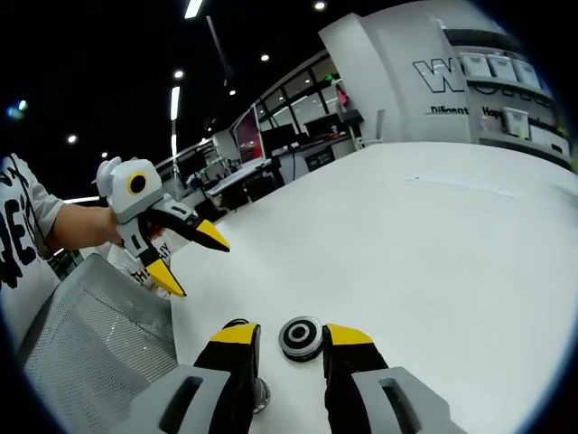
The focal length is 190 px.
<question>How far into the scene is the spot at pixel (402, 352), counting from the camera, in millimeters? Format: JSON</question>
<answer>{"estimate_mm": 114}</answer>
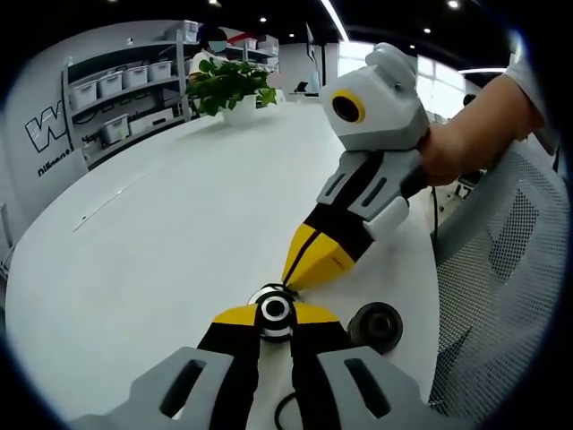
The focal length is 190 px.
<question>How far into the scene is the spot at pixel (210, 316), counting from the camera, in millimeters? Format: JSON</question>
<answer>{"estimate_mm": 132}</answer>
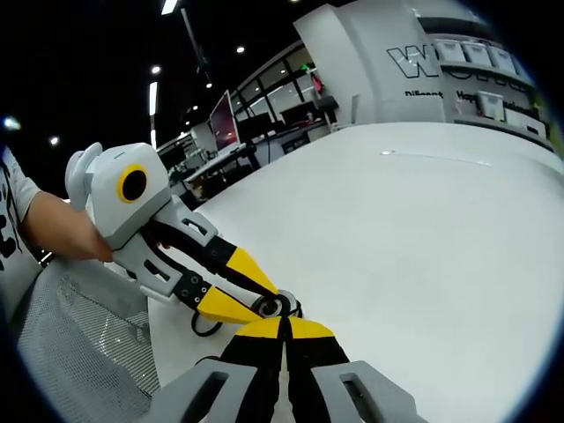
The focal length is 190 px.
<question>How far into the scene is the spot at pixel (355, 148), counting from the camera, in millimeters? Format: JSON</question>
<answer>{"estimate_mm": 506}</answer>
